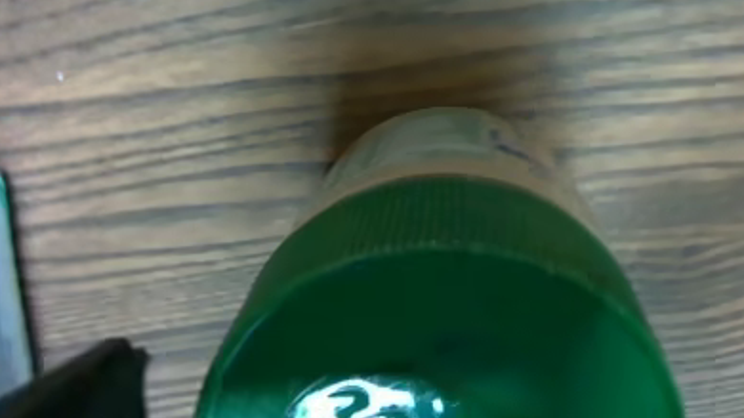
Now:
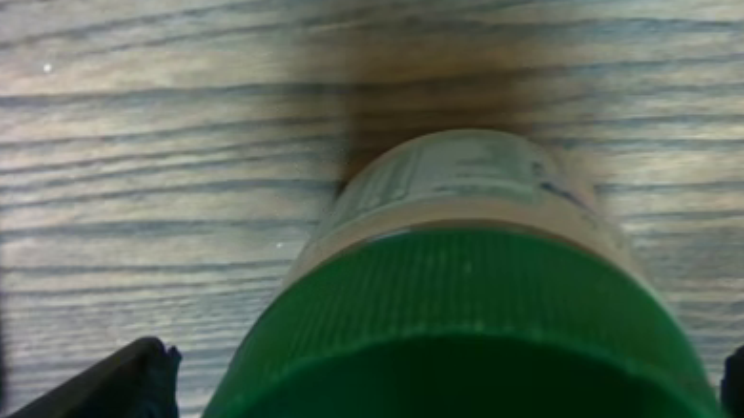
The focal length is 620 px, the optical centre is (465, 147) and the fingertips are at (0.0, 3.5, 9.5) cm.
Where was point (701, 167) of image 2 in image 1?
[647, 128]
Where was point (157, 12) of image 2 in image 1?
[155, 21]
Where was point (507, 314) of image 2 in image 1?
[456, 235]
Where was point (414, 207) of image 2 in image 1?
[386, 168]
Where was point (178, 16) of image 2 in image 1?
[174, 23]
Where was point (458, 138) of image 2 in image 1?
[429, 114]
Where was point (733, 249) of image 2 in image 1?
[681, 199]
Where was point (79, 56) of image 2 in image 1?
[88, 64]
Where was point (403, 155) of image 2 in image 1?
[381, 132]
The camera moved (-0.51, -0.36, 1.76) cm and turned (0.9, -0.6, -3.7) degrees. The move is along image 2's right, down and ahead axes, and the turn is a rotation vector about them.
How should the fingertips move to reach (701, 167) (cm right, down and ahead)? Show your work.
Match in image 1: (647, 128)
Lens distortion: small
With the camera's turn undone = (647, 128) rotated by (-0.9, 0.6, 3.7) degrees = (655, 150)
Parallax in x = 655 − 701 = -46 px
Pixels from centre = 655 − 465 = 190 px
Depth = (focal length × move right − pixels from centre × move ahead) ÷ parallax = (620 × (-0.51) − 190 × 1.76) ÷ (-46) = (-316.2 − 334.4) ÷ (-46) = -650.6 ÷ (-46) = 14.1 cm
Right of the camera = (x − centre x) × depth ÷ focal length = (701 − 465) × 14.1 ÷ 620 = 5.4 cm
Down from the camera = (y − centre y) × depth ÷ focal length = (167 − 147) × 14.1 ÷ 620 = 0.5 cm
Offset = (right, down, depth) − fingertips = (5.4, 0.5, 14.1) − (0.0, 3.5, 9.5) = (5.4, -3.0, 4.6) cm
Between the fingers? no
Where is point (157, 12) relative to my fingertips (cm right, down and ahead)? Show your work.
Match in image 1: (155, 21)
Lens distortion: small
With the camera's turn undone = (155, 21) rotated by (-0.9, 0.6, 3.7) degrees = (172, 12)
Parallax in x = 172 − 157 = 15 px
Pixels from centre = 172 − 465 = -293 px
Depth = (focal length × move right − pixels from centre × move ahead) ÷ parallax = (620 × (-0.51) − (-293) × 1.76) ÷ 15 = (-316.2 − (-515.68)) ÷ 15 = 199.48 ÷ 15 = 13.3 cm
Right of the camera = (x − centre x) × depth ÷ focal length = (157 − 465) × 13.3 ÷ 620 = -6.6 cm
Down from the camera = (y − centre y) × depth ÷ focal length = (12 − 147) × 13.3 ÷ 620 = -2.9 cm
Offset = (right, down, depth) − fingertips = (-6.6, -2.9, 13.3) − (0.0, 3.5, 9.5) = (-6.6, -6.4, 3.8) cm
Between the fingers? no
